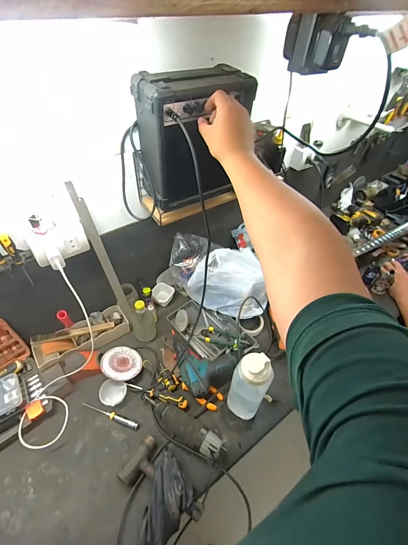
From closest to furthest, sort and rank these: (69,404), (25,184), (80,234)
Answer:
(25,184) → (80,234) → (69,404)

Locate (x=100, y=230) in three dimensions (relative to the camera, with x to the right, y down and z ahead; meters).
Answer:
(-0.270, -0.110, 0.710)

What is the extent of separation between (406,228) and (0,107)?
5.294 ft

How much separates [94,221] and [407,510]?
71.4 cm

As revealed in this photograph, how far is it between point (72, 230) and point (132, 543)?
718 millimetres

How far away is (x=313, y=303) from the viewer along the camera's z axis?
0.879 ft

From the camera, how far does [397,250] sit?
125.7cm

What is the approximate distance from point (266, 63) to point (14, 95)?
0.679m

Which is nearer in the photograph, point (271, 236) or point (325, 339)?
point (325, 339)

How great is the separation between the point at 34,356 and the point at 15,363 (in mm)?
49

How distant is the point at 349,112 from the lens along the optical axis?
41.58 inches

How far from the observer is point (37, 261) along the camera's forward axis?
2.086 feet

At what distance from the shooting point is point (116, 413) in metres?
0.747

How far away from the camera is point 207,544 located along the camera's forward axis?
1121 mm

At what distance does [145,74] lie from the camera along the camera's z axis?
0.518m

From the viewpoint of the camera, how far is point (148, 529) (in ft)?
1.974

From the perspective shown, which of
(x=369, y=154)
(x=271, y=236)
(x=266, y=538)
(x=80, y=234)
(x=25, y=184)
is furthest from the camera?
(x=369, y=154)

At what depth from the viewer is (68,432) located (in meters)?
0.708

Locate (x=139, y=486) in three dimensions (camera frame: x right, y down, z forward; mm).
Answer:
(-154, 511, 650)

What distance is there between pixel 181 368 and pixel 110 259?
0.380 metres

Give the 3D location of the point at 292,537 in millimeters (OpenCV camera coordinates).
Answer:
(64, 191, 196)

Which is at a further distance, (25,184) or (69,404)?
(69,404)

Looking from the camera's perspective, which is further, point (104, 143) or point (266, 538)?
point (104, 143)
